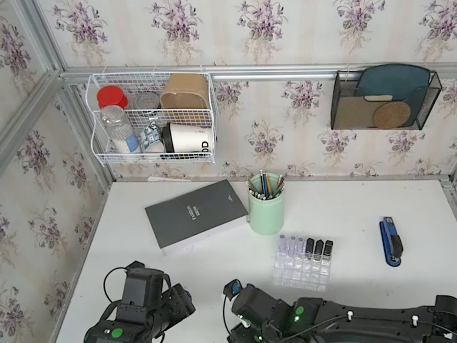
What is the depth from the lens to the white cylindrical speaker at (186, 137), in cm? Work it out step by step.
Real size ~ 12.6 cm
Edge pixels: (161, 137), (212, 137)
Size in the image = 212 - 161 = 51 px
Focal length ~ 370 px
Depth = focal length * real size / size in the image = 370 * 12.6 / 51 = 91.4 cm
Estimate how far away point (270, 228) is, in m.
1.09
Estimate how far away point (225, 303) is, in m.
0.67
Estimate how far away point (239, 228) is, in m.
1.09
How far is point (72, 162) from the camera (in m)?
1.06
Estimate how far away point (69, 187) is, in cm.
105.2
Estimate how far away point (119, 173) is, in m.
1.25
